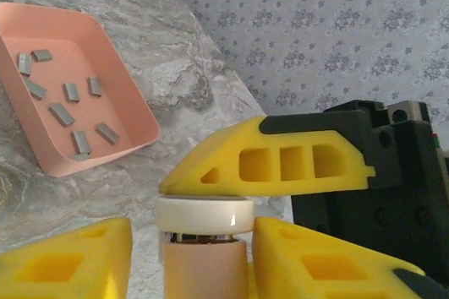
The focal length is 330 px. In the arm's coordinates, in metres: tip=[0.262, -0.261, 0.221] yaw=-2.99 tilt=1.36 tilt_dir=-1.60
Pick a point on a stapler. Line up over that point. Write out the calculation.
Stapler: at (203, 267)
Where the gripper would land: (191, 235)
Gap right in the image ≈ -0.003 m
Gap up in the image ≈ -0.013 m
Image right, in the arm's axes = (cos(yaw), sin(yaw)) = (cos(-2.99), sin(-2.99)) = (-0.989, -0.151)
Image up, in the arm's axes = (-sin(yaw), cos(yaw)) = (0.151, -0.989)
Move = gap right × image right + gap up × image up = -0.003 × (-0.989, -0.151) + (-0.013) × (0.151, -0.989) = (0.001, 0.013) m
Target = tip + move = (0.262, -0.261) + (0.001, 0.013) = (0.263, -0.248) m
Distance to move = √(0.001² + 0.013²) = 0.013 m
Lined up before the move (within 0.02 m)? 0.013 < 0.02, so yes
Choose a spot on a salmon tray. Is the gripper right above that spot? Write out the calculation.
Salmon tray: at (30, 129)
Where the gripper would land: (191, 235)
Gap right in the image ≈ -0.034 m
Gap up in the image ≈ 0.160 m
Image right, in the arm's axes = (cos(yaw), sin(yaw)) = (cos(-2.99), sin(-2.99)) = (-0.989, -0.151)
Image up, in the arm's axes = (-sin(yaw), cos(yaw)) = (0.151, -0.989)
Move = gap right × image right + gap up × image up = -0.034 × (-0.989, -0.151) + 0.160 × (0.151, -0.989) = (0.058, -0.153) m
Target = tip + move = (0.262, -0.261) + (0.058, -0.153) = (0.320, -0.414) m
Distance to move = √(0.058² + (-0.153)²) = 0.164 m
Lined up (within 0.02 m)? 0.164 ≥ 0.02, so no
